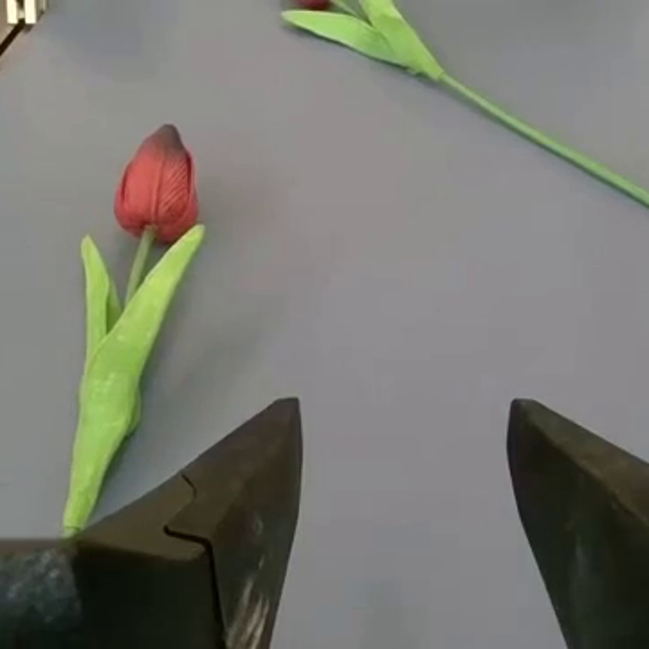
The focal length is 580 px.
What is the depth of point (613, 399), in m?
0.20
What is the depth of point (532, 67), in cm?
33.4
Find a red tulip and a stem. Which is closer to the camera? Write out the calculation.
Red tulip: pixel (154, 206), depth ≈ 23.3 cm
Stem: pixel (563, 150), depth ≈ 28.4 cm
Comparison: 23.3 < 28.4
Answer: red tulip
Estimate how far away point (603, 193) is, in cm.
26.8
